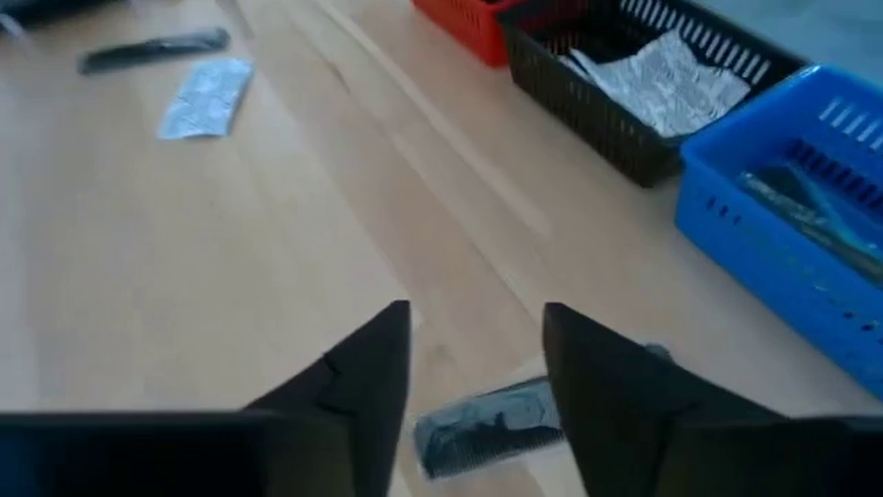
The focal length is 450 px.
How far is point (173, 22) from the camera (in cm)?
42.0
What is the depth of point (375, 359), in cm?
7.4
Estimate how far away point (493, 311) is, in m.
0.237
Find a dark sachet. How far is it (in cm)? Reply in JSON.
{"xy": [486, 417], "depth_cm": 20.7}
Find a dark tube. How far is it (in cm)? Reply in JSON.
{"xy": [152, 51], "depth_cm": 39.4}
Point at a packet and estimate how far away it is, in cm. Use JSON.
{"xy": [207, 95], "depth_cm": 35.1}
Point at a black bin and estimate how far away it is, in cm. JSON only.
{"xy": [638, 84], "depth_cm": 30.7}
